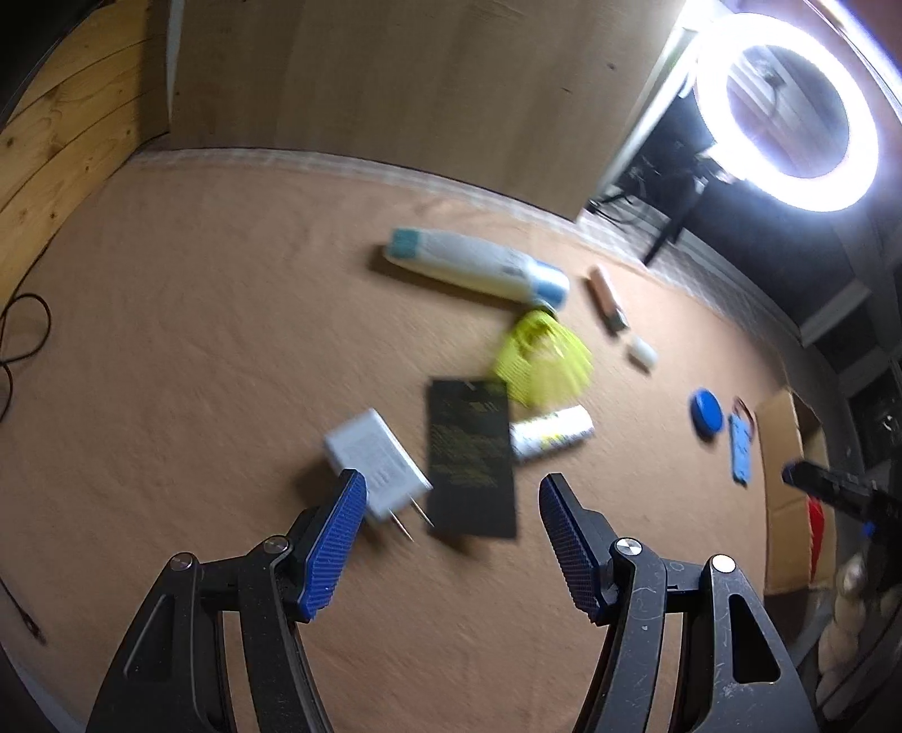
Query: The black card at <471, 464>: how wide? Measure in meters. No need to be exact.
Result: 0.05 m
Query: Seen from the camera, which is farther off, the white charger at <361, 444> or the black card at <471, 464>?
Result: The black card
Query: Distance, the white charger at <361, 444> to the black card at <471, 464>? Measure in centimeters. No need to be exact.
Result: 6 cm
